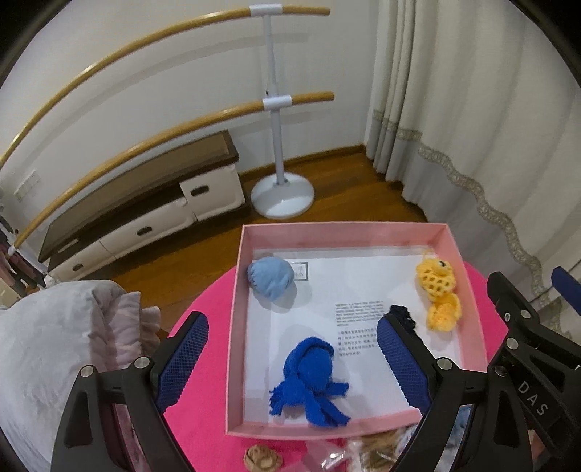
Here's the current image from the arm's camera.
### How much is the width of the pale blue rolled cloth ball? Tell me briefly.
About 5.3 centimetres.

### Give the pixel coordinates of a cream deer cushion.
I'd need a view that shows the cream deer cushion, and this one doesn't.

